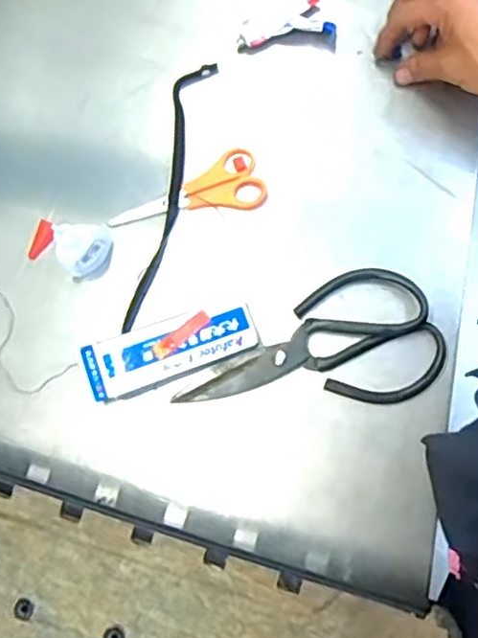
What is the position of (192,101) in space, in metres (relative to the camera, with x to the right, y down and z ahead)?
(-0.039, -0.182, 0.540)

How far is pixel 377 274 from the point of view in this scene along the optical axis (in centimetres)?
49.5

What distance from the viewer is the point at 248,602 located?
0.439 m

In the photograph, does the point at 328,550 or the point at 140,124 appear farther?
the point at 140,124

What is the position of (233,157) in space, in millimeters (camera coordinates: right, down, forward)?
(-5, -131, 526)

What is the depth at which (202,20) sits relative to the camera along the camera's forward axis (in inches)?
21.57

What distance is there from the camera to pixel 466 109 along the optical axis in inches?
20.42

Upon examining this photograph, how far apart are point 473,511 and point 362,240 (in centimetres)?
20.9

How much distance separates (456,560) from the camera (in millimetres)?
483

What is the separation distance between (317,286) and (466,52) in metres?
0.209

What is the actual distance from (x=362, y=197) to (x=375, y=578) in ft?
0.902

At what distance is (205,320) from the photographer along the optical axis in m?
0.490

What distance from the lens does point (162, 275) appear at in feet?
1.697

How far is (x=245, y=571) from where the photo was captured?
43.6 cm

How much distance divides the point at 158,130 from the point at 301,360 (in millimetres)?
224

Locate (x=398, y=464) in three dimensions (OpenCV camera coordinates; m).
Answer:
(0.114, 0.102, 0.482)

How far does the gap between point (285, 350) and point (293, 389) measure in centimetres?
3.0

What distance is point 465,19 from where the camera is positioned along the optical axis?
44.2 centimetres

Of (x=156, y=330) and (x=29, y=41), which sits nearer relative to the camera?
(x=156, y=330)

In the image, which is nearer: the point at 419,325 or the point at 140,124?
the point at 419,325

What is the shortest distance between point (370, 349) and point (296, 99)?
217 mm
